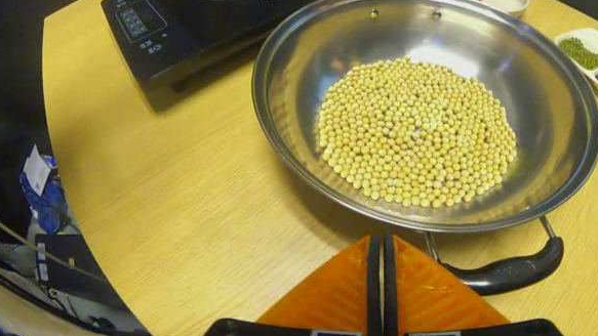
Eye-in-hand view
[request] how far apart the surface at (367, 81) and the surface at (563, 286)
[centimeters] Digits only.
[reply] 26.4
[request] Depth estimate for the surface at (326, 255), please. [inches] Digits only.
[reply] 8.7
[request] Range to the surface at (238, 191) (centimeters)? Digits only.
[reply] 25.7
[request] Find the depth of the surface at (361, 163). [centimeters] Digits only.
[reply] 24.8
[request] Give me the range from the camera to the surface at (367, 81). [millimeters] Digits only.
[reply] 290
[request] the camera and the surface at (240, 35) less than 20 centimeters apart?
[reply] Nope.
